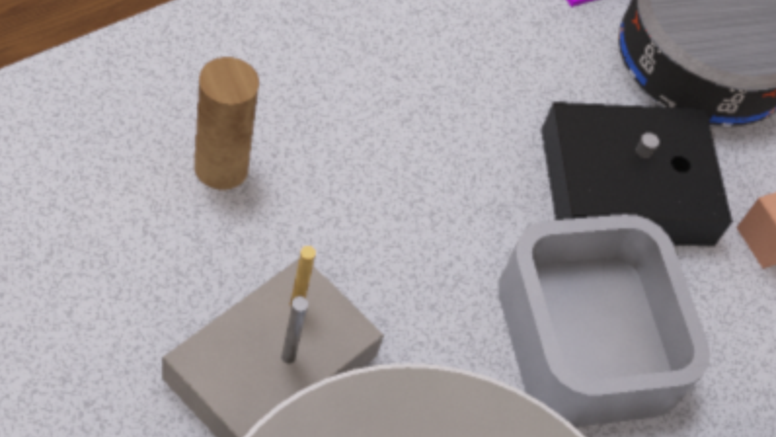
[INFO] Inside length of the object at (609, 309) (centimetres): 6.4cm
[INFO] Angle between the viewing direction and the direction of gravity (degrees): 36 degrees
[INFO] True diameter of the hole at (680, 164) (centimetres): 0.9cm
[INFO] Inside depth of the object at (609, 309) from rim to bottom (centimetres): 2.3cm
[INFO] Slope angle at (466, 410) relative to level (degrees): 78 degrees
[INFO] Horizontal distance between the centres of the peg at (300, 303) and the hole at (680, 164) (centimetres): 19.5cm
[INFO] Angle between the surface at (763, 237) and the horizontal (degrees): 90 degrees
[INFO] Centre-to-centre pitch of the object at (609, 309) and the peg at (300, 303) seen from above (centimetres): 12.7cm
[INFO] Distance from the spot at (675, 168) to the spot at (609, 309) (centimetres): 7.9cm
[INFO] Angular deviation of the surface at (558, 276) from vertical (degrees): 90 degrees
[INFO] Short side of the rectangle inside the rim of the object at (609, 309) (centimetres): 5.4cm
